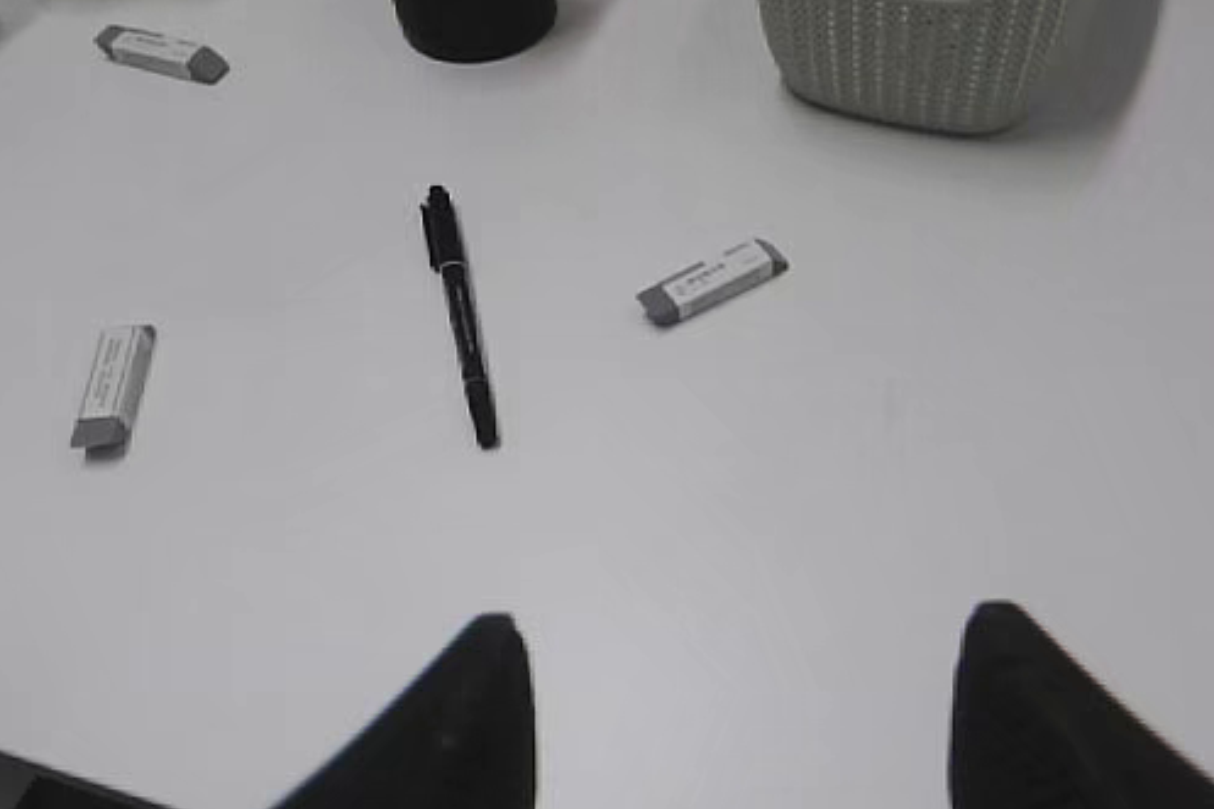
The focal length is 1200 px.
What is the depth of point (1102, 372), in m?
0.449
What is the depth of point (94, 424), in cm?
43.7
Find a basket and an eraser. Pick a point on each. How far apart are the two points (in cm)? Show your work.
Basket: at (909, 18), depth ~ 48.2 cm
Eraser: at (751, 262), depth ~ 47.8 cm
Gap across the image ~ 11.7 cm
Depth gap = 48.2 - 47.8 = 0.4 cm
Total distance = sqrt(gap across the image**2 + depth gap**2) = sqrt(11.7**2 + 0.4**2) = 11.7 cm
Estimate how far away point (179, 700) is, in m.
0.382
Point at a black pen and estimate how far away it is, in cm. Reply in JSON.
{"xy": [448, 262], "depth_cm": 48.4}
